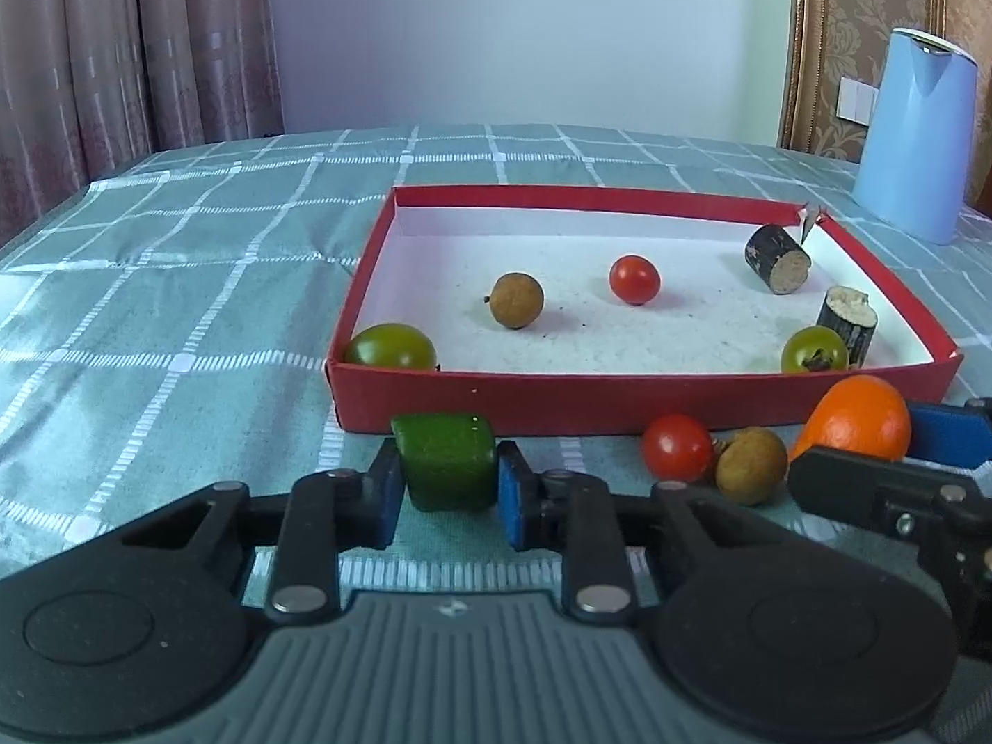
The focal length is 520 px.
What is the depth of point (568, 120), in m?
1.09
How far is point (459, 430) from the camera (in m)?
0.14
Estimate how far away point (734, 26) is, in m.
0.85
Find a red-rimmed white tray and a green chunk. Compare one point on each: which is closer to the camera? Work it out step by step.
Red-rimmed white tray: pixel (592, 337), depth ≈ 24.3 cm
Green chunk: pixel (449, 460), depth ≈ 13.6 cm
Comparison: 13.6 < 24.3
Answer: green chunk
